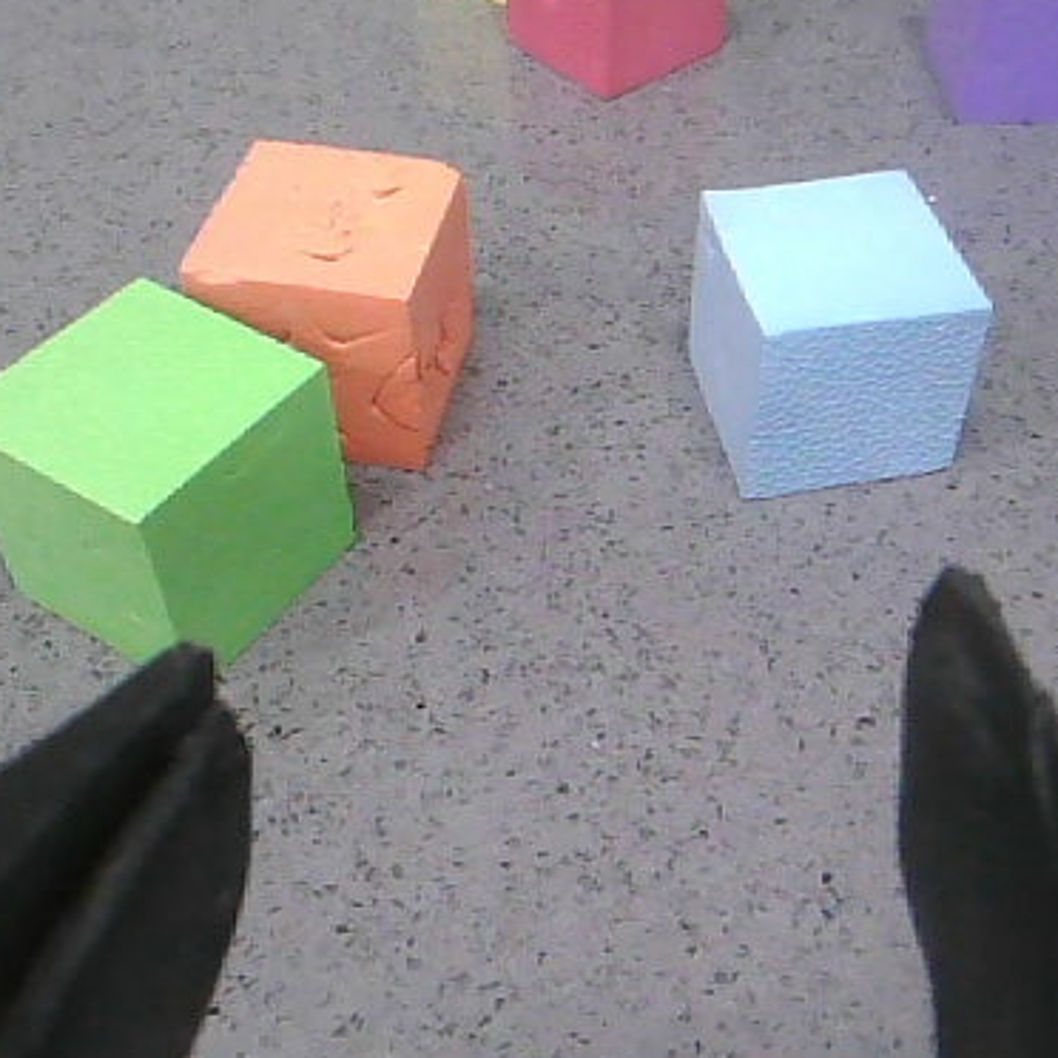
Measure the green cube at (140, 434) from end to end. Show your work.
Physical span ≈ 8.5 cm
Edges: (66, 328), (272, 621)
Span in the image = √((272 − 66)² + (621 − 328)²) = 358 px
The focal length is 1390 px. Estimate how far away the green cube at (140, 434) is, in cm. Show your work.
Distance from the camera = focal length × physical span / span in the image = 1390 × 8.5 / 358 = 33.0 cm
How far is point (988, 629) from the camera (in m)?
0.11
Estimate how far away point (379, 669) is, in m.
0.34
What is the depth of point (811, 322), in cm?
34.0
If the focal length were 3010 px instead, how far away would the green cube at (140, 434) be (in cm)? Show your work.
Distance from the camera = focal length × physical span / span in the image = 3010 × 8.5 / 358 = 71.5 cm
